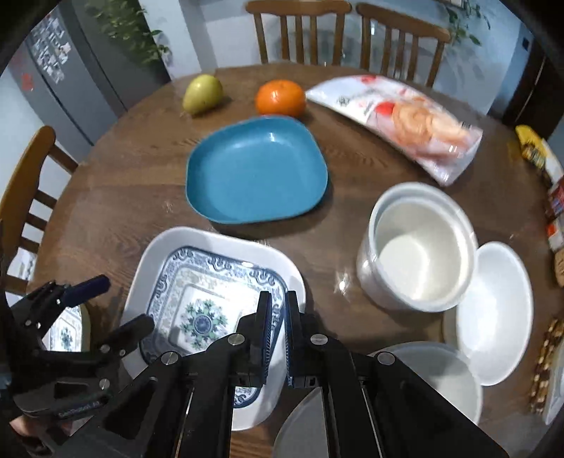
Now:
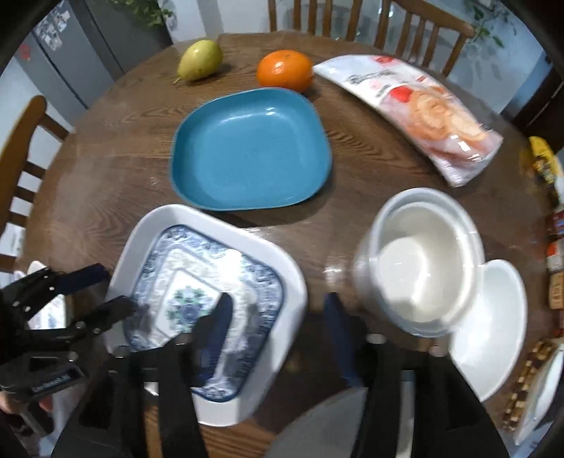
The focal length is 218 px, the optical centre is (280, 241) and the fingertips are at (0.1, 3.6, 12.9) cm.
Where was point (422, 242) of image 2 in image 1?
[418, 236]
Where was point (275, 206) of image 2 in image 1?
[282, 217]
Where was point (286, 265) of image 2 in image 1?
[292, 268]
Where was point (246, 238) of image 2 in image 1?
[252, 248]
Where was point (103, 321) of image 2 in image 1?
[127, 341]
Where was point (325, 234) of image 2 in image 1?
[329, 240]
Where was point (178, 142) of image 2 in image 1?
[190, 169]
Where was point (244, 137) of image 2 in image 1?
[249, 161]
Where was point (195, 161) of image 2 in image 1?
[207, 185]
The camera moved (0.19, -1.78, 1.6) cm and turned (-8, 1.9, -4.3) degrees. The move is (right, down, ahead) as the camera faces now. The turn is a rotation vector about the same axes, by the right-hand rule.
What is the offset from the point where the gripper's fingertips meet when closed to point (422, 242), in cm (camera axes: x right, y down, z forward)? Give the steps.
Match in image 1: (418, 236)
Lens distortion: significant, but it mostly cancels in the depth
With the camera's turn undone = (418, 236) rotated by (8, -1.9, 4.3) degrees = (410, 216)
Shift in y = 216 - 242 = -26 px
Pixels from centre = 216 - 241 = -25 px
Depth = (focal length * move down - pixels from centre * move ahead) / shift = (218 * (-1.78) - (-25) * 1.6) / (-26) = (-388.04 - (-40)) / (-26) = -348.04 / (-26) = 13.4 cm
Right of the camera ≈ 10.3 cm
Down from the camera ≈ 0.1 cm
Offset = (right, down, depth) - fingertips = (10.3, 0.1, 13.4) - (0.1, 3.6, 12.9) = (10.2, -3.5, 0.5) cm
Between the fingers? no
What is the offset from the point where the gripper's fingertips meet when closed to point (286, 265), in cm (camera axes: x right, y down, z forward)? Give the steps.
Match in image 1: (292, 268)
Lens distortion: small
With the camera's turn undone = (292, 268) rotated by (8, -1.9, 4.3) degrees = (284, 238)
Shift in y = 238 - 265 = -27 px
Pixels from centre = 238 - 241 = -3 px
Depth = (focal length * move down - pixels from centre * move ahead) / shift = (218 * (-1.78) - (-3) * 1.6) / (-27) = (-388.04 - (-4.8)) / (-27) = -383.24 / (-27) = 14.2 cm
Right of the camera = (x - centre x) * depth / focal length = (286 - 280) * 14.2 / 218 = 0.4 cm
Down from the camera = (y - centre y) * depth / focal length = (265 - 241) * 14.2 / 218 = 1.6 cm
Offset = (right, down, depth) - fingertips = (0.4, 1.6, 14.2) - (0.1, 3.6, 12.9) = (0.3, -2.0, 1.3) cm
Between the fingers? no
